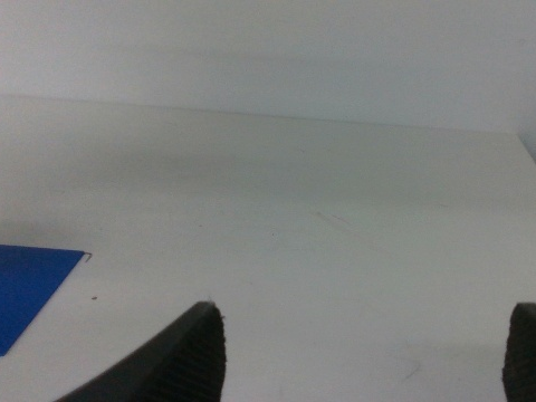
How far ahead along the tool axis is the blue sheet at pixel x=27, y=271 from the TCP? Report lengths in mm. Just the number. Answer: 208
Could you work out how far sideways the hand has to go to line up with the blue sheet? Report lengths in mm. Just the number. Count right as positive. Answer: -223
